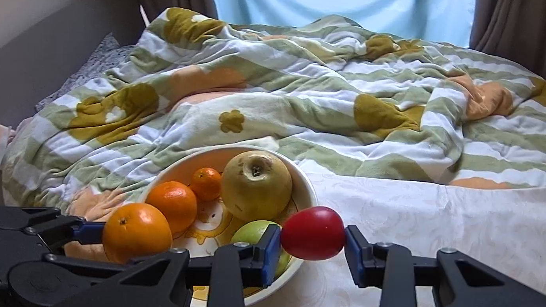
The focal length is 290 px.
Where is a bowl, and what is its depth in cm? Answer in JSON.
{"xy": [213, 228], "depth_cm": 28.9}
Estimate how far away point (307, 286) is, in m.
0.25
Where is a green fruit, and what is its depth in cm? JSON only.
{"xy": [250, 233], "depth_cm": 22.6}
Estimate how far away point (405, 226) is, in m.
0.28
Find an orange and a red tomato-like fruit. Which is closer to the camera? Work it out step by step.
Orange: at (136, 229), depth ≈ 17.8 cm
Red tomato-like fruit: at (312, 235), depth ≈ 13.0 cm
Depths: 13.0 < 17.8
Answer: red tomato-like fruit
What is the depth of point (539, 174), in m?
0.49
